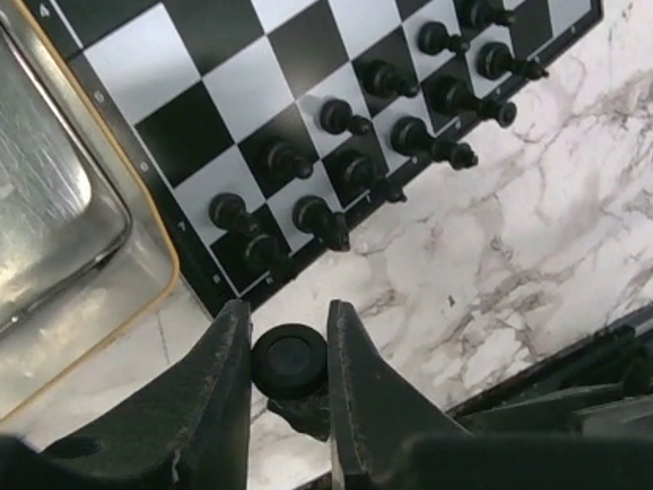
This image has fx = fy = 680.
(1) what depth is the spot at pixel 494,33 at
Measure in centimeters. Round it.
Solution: The camera sees the spot at pixel 494,33 at a depth of 34 centimeters.
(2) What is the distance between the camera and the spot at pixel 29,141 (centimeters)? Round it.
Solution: Along the camera's viewing axis, the spot at pixel 29,141 is 24 centimeters out.
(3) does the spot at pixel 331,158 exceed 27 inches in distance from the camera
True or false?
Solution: False.
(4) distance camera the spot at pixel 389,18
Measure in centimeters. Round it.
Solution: The camera is separated from the spot at pixel 389,18 by 30 centimeters.
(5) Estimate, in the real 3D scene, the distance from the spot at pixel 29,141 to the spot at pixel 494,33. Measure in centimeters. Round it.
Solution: As the crow flies, the spot at pixel 29,141 to the spot at pixel 494,33 is 23 centimeters.
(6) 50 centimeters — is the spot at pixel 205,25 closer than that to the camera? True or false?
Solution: True.
